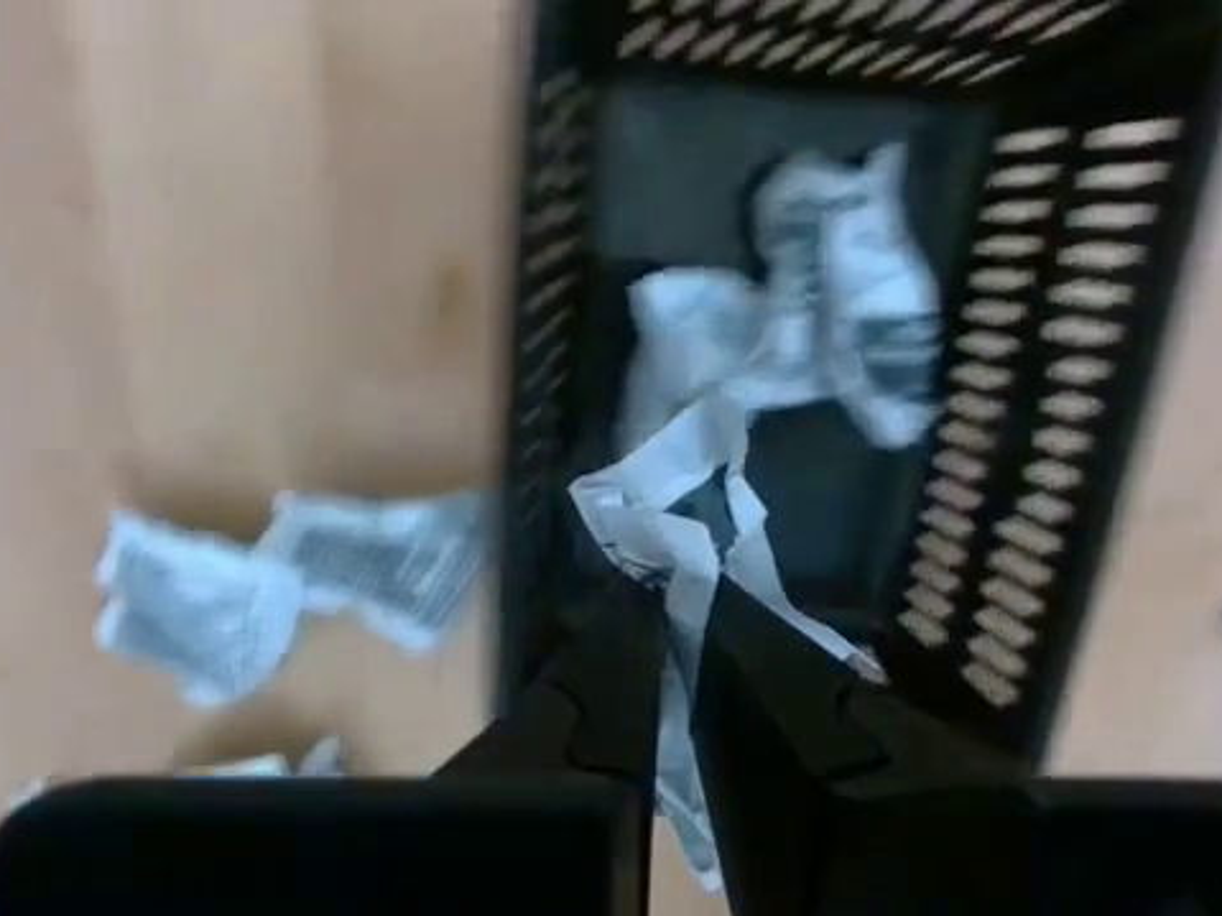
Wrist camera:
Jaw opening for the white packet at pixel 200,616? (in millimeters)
46 millimetres.

